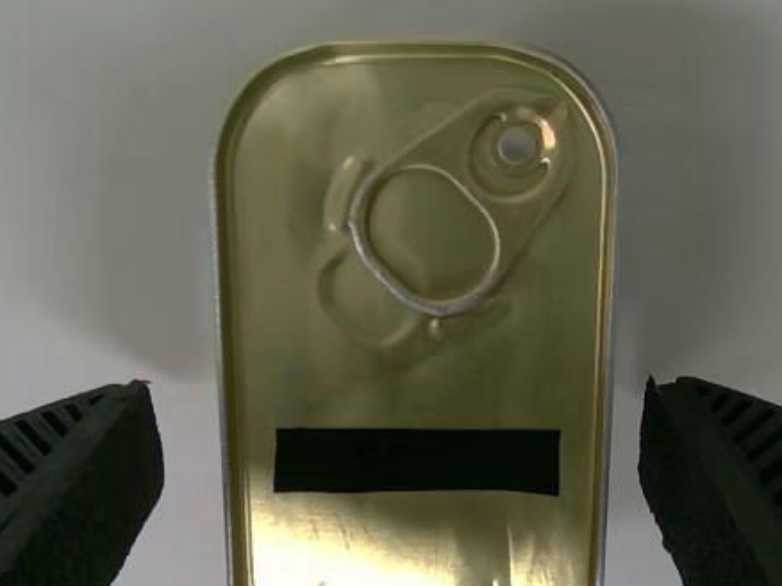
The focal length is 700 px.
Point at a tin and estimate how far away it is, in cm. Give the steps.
Location: (415, 579)
Opposite edges: (222, 377), (609, 387)
Span in pixels = √((609 - 222)² + (387 - 377)²) = 387 px
Physical span ≈ 6.1 cm
Distance from the camera = focal length × physical span / span in pixels = 700 × 6.1 / 387 = 11.0 cm
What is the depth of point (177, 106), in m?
0.148
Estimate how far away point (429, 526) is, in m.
0.112
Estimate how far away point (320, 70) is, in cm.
10.4
